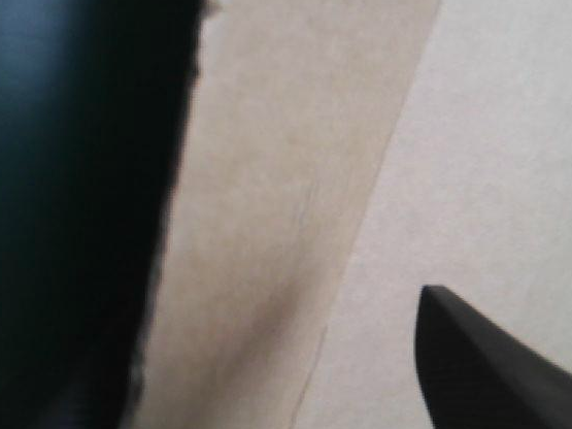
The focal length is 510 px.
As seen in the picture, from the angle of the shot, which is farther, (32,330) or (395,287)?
(395,287)

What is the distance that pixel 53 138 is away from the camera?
10.6 centimetres

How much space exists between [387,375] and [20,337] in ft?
0.496

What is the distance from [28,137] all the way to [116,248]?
3.3 cm

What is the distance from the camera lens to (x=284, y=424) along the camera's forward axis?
0.186 metres

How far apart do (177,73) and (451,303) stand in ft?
0.256

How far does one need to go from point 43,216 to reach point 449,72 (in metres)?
0.132

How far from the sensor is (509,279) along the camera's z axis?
0.817 ft

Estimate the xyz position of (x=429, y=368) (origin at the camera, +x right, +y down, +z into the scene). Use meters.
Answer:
(0.031, 0.033, 0.112)

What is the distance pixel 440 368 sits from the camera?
0.106 meters

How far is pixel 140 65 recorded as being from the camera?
0.110m

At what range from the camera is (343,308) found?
0.185 meters

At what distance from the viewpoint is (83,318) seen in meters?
0.124

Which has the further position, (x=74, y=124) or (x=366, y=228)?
(x=366, y=228)

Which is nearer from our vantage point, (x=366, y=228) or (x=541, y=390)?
(x=541, y=390)

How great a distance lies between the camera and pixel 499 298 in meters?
0.250

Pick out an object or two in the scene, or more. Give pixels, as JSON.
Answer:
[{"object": "brown box", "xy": [293, 177]}]

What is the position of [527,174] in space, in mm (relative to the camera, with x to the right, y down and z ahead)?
(104, -17, 224)
